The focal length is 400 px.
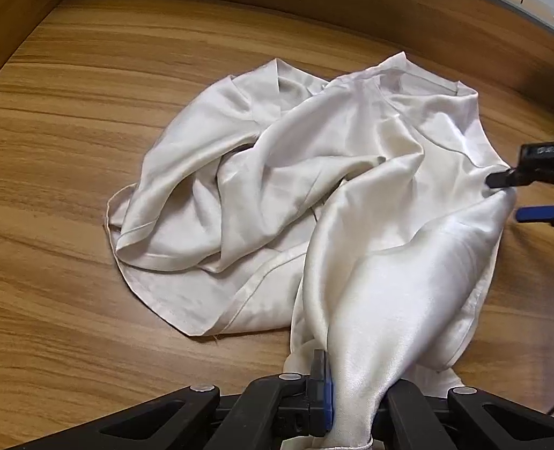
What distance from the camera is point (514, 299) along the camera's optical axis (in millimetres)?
347

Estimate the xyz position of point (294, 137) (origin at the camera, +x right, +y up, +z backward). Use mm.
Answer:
(15, 79, -355)

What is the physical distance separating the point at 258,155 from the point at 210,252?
0.290 ft

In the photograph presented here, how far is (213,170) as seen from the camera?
34.0cm

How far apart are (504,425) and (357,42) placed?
532 millimetres

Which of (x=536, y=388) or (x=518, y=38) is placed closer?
(x=536, y=388)

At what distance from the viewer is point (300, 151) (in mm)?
360

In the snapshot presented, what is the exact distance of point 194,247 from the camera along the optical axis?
12.07 inches

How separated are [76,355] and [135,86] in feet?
0.927

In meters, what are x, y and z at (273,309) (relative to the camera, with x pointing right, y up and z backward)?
(-0.003, -0.064, -0.302)

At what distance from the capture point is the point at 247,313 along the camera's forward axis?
0.298 meters

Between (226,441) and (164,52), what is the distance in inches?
18.24

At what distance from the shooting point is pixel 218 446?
2.56 inches

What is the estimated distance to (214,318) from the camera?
0.295 m

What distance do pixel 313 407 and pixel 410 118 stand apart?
384 millimetres

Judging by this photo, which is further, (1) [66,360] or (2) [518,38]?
(2) [518,38]

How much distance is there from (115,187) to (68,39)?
267 millimetres

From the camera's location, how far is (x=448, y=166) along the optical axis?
383 millimetres

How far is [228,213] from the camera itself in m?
0.315

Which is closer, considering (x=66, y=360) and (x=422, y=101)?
(x=66, y=360)

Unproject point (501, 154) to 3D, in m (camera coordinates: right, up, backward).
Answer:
(0.285, 0.096, -0.451)
